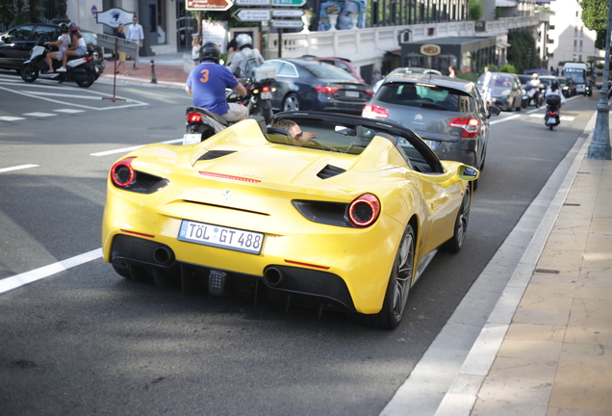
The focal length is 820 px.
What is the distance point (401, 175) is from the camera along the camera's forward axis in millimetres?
5688

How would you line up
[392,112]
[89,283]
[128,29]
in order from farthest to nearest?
[128,29], [392,112], [89,283]

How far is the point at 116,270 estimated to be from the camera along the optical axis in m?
5.87

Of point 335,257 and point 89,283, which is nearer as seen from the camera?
point 335,257

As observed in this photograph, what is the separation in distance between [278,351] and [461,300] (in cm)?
202

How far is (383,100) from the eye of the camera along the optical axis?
12.6m

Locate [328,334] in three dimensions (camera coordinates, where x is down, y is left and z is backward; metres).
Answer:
(0.81, -0.15, -5.29)

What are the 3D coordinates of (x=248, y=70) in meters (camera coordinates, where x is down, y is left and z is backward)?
(-2.80, 1.17, -16.78)

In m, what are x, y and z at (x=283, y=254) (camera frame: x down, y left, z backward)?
(0.27, 0.13, -4.84)

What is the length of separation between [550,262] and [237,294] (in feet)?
12.0

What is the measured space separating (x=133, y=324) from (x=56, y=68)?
68.9 feet

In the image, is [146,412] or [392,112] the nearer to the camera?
[146,412]

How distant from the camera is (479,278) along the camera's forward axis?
280 inches

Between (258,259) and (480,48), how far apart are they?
61.8 meters

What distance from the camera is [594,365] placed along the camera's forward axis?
4.81 meters

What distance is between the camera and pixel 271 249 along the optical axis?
4.85 m

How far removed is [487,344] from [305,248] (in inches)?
52.5

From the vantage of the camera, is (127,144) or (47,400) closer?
(47,400)

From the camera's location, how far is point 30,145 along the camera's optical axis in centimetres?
1309

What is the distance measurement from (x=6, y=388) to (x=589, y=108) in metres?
45.7

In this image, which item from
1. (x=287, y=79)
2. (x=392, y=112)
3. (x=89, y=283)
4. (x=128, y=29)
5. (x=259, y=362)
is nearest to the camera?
(x=259, y=362)

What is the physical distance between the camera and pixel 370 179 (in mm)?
5266

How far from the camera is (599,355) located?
499 centimetres
